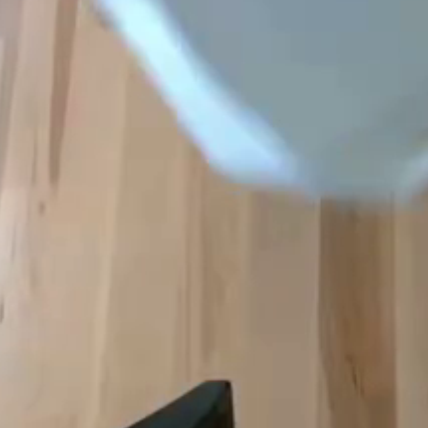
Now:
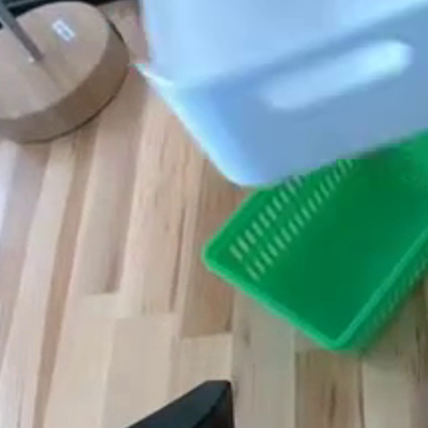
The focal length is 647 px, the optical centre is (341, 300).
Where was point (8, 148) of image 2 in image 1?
out of view
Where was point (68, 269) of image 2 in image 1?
[74, 2]
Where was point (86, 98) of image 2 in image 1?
out of view
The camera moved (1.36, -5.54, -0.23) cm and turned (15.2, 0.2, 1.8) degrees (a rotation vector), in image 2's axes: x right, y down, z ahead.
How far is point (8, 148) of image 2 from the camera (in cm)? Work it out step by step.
Match in image 1: out of view, so can't triangulate
Depth ≈ 57.6 cm
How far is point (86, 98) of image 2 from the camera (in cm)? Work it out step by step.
Match in image 1: out of view, so can't triangulate
Depth ≈ 55.5 cm
